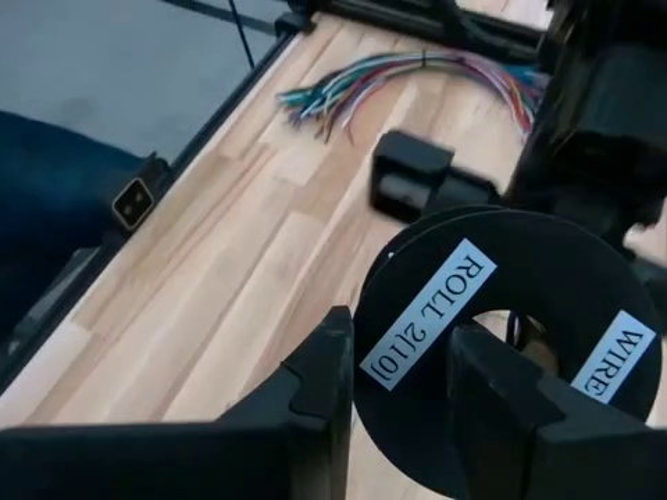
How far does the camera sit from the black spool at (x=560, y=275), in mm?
104
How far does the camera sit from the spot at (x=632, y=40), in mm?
177
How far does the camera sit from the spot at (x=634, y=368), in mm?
105
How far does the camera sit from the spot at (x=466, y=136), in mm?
553
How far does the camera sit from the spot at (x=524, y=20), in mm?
654
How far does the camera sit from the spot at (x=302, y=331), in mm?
431
